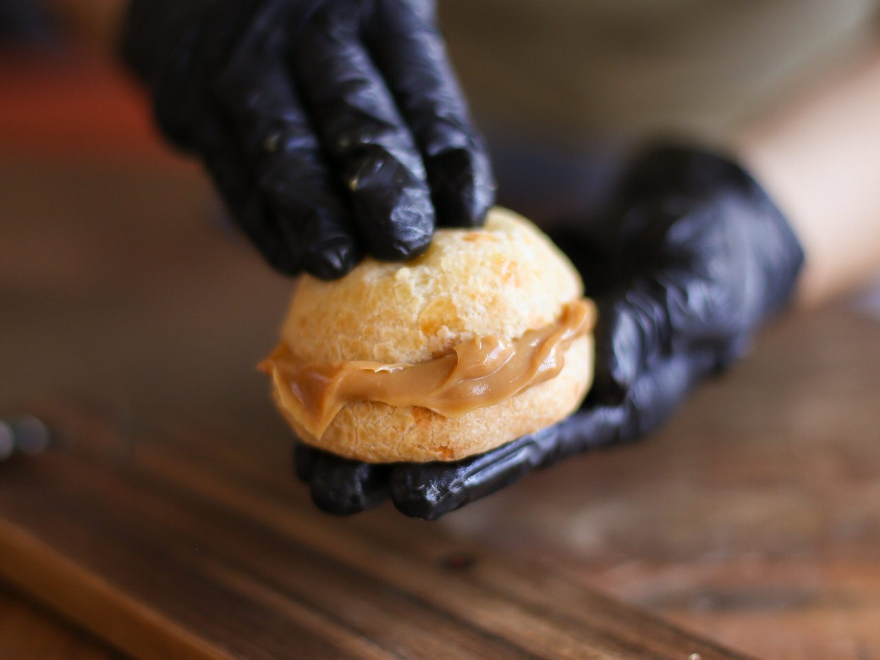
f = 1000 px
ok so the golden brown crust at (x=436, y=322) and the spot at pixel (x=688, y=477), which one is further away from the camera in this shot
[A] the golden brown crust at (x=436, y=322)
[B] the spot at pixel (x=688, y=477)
B
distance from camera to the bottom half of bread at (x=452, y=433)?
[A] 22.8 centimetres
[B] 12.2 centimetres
A
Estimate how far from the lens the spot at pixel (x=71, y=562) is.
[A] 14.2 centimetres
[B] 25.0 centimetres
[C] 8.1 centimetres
B
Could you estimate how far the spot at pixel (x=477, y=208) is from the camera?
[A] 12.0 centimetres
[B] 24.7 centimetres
B
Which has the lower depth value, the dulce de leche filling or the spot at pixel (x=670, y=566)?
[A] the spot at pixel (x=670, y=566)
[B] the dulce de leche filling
B
